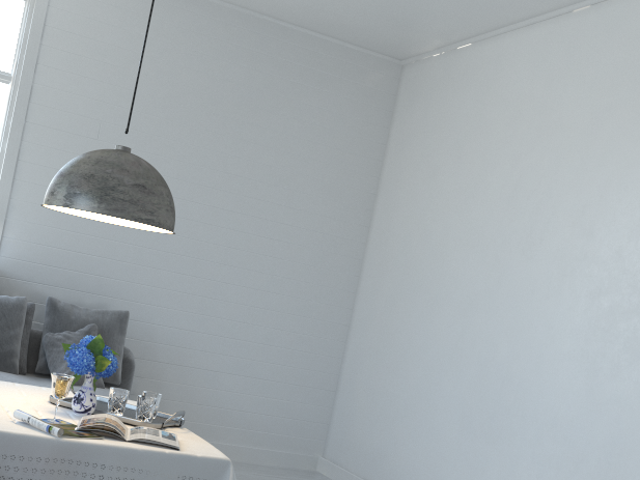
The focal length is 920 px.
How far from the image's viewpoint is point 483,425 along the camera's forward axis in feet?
20.1

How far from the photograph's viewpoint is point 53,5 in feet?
23.0

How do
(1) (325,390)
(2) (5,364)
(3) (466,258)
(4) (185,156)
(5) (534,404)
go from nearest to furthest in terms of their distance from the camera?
1. (5) (534,404)
2. (2) (5,364)
3. (3) (466,258)
4. (4) (185,156)
5. (1) (325,390)

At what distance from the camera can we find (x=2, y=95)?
6911mm

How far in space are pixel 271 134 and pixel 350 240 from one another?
3.80ft

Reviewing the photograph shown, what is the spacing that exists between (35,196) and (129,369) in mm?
1505

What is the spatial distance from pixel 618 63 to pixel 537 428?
89.2 inches

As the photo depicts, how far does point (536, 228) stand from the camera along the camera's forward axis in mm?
6110

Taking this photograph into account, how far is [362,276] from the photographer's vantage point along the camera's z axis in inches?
318

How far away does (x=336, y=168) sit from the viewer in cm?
804

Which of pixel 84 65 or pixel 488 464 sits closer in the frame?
pixel 488 464

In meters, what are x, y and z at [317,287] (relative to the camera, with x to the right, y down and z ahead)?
(-0.02, 0.42, 7.98)

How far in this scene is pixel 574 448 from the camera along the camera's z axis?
534cm

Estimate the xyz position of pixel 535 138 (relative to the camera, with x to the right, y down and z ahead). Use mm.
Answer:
(1441, -674, 6343)

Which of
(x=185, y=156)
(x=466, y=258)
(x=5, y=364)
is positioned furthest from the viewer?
(x=185, y=156)

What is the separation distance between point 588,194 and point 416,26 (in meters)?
2.24

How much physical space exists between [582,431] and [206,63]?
414cm

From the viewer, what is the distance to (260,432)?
306 inches

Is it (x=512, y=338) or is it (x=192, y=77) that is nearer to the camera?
(x=512, y=338)

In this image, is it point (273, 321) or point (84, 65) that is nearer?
point (84, 65)

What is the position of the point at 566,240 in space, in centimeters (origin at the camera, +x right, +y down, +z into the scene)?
(153, 1, 582)

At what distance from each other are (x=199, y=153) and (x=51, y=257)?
4.80 feet

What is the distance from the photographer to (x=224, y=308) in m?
7.61
